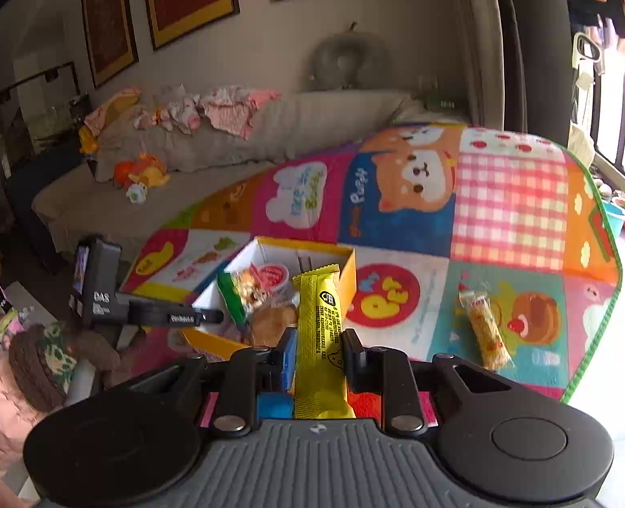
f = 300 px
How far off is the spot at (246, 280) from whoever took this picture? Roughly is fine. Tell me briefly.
That's 15 inches.
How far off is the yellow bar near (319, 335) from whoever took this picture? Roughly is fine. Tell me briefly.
That's 5 inches.
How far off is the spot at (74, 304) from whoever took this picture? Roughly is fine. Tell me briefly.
That's 9 inches.
